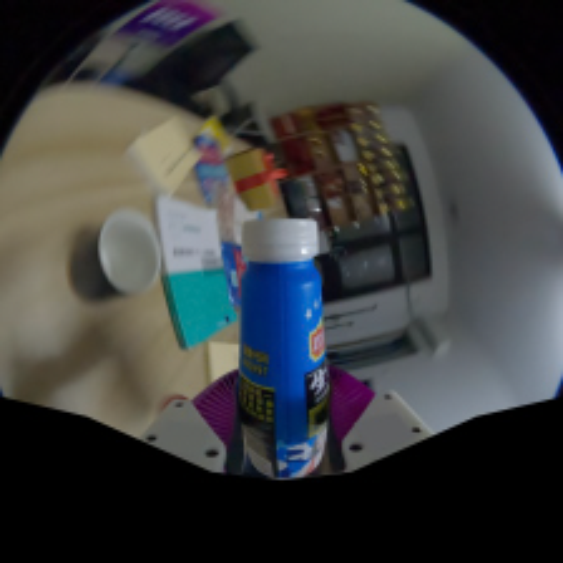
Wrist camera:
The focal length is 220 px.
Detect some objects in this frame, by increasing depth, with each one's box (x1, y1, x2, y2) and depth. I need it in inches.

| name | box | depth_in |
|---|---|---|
| white cup | [98, 209, 161, 294] | 7.0 |
| teal box | [163, 269, 236, 349] | 14.9 |
| white paper card | [156, 196, 224, 274] | 15.3 |

